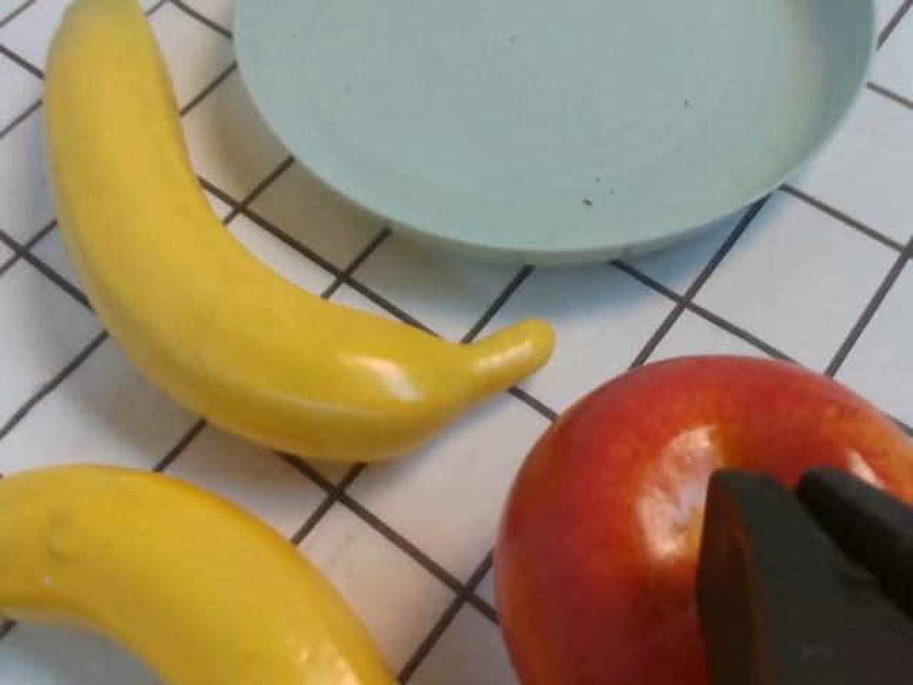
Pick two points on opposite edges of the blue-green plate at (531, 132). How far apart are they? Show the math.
Real span ≈ 14.9 cm
Opposite edges: (276, 132), (833, 132)
Span in pixels = 833 - 276 = 557 px
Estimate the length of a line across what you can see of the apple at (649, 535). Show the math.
Real span ≈ 6.9 cm
Opposite edges: (510, 658), (828, 378)
Span in pixels = sqrt((828 - 510)^2 + (658 - 378)^2) = 424 px
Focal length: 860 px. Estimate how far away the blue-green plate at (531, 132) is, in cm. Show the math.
Distance = focal length * real span / span in pixels = 860 * 14.9 / 557 = 23.0 cm
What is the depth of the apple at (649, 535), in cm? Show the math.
Distance = focal length * real span / span in pixels = 860 * 6.9 / 424 = 14.0 cm
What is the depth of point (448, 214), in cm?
23.5
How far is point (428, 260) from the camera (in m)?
0.233
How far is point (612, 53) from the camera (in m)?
0.260
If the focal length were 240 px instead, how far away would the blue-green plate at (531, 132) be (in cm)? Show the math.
Distance = focal length * real span / span in pixels = 240 * 14.9 / 557 = 6.4 cm
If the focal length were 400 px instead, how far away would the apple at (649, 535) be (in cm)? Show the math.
Distance = focal length * real span / span in pixels = 400 * 6.9 / 424 = 6.5 cm
